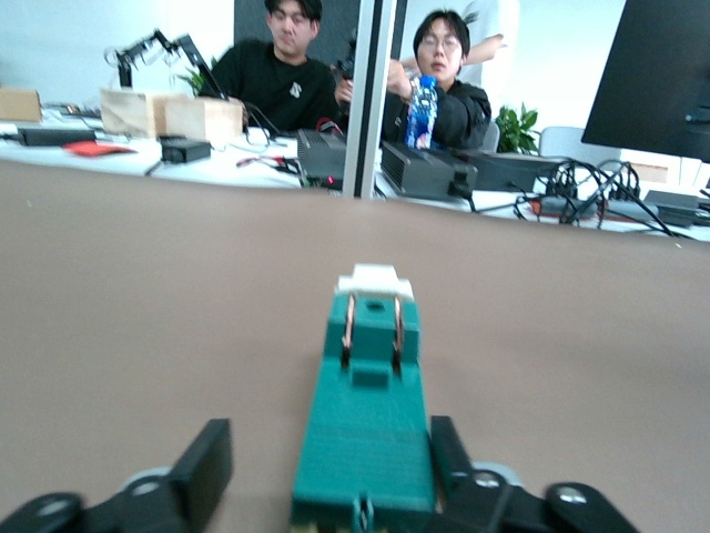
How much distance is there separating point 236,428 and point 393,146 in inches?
28.73

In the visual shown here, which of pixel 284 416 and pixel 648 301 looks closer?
pixel 284 416

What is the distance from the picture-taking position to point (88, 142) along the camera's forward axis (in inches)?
30.20

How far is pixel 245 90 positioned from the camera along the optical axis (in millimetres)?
1760

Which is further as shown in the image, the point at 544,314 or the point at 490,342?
the point at 544,314

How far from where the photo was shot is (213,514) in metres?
0.143

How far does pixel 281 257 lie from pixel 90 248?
0.494 ft

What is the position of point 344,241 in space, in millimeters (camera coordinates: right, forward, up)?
(-14, 422, 29)

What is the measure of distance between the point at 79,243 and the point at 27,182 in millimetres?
239

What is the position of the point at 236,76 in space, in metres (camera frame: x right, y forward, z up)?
(-0.497, 1.746, 0.797)

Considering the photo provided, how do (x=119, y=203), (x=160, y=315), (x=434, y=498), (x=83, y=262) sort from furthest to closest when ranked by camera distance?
(x=119, y=203) > (x=83, y=262) > (x=160, y=315) > (x=434, y=498)

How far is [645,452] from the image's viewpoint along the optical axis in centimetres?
19.3

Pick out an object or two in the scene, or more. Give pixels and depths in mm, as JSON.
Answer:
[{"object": "green block", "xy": [366, 422], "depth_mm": 146}]

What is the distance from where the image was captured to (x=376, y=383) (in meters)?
0.165

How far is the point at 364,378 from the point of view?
165 millimetres

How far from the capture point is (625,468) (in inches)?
7.20

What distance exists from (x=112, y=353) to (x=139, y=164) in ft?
1.827

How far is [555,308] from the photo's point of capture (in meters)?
0.331
